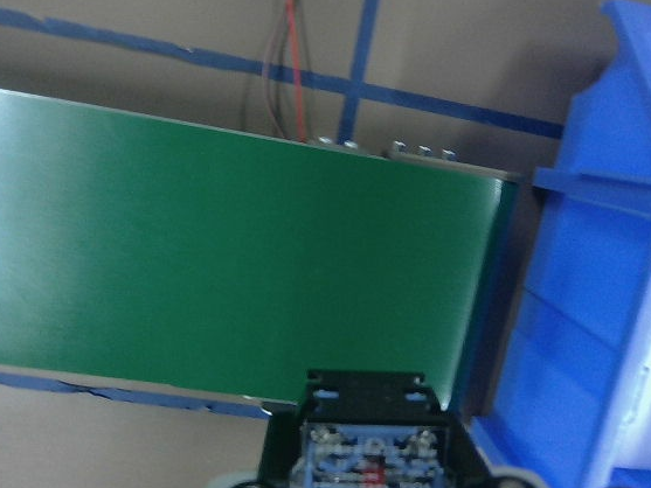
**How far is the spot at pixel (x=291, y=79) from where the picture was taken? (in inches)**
Approximately 13.8 in.

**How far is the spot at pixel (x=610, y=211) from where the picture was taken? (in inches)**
Approximately 11.7 in.

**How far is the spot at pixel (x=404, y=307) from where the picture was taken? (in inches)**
Approximately 12.4 in.

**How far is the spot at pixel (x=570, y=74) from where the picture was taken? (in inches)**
Approximately 14.5 in.

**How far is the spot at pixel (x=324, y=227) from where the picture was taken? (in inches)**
Approximately 11.9 in.

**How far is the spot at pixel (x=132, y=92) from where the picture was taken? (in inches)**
Approximately 13.6 in.

